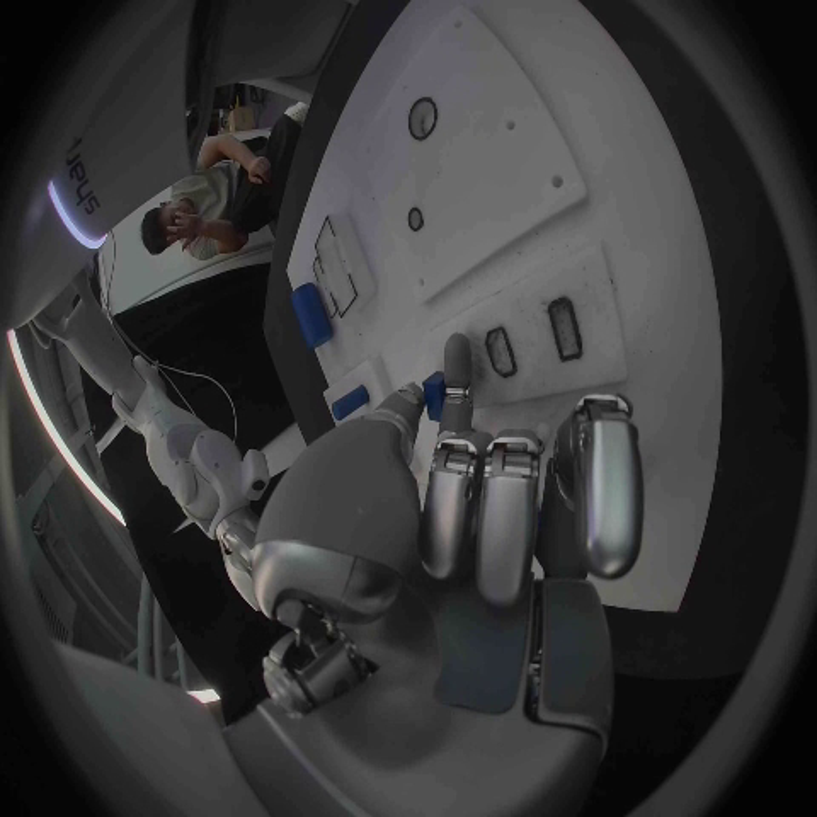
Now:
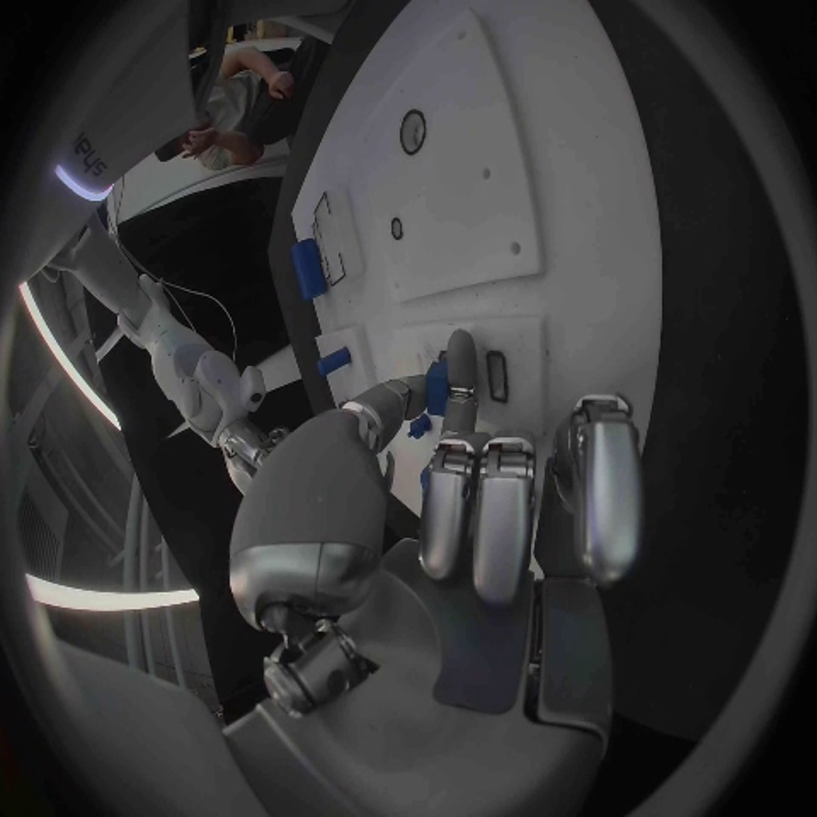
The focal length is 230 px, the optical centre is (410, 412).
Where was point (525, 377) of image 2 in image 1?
[596, 313]
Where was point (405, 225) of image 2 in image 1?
[425, 212]
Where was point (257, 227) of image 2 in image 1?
[249, 314]
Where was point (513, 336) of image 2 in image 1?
[574, 273]
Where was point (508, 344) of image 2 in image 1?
[571, 284]
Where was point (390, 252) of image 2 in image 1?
[410, 247]
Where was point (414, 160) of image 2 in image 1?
[427, 142]
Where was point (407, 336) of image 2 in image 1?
[441, 335]
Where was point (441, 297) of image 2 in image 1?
[477, 275]
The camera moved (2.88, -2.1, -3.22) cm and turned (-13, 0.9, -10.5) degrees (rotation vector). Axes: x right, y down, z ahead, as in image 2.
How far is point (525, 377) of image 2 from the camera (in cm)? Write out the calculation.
Match in image 1: (596, 313)
Lens distortion: too large to triangulate
Depth ≈ 9.9 cm
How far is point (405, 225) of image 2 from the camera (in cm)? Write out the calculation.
Match in image 1: (425, 212)
Lens distortion: too large to triangulate
Depth ≈ 12.0 cm
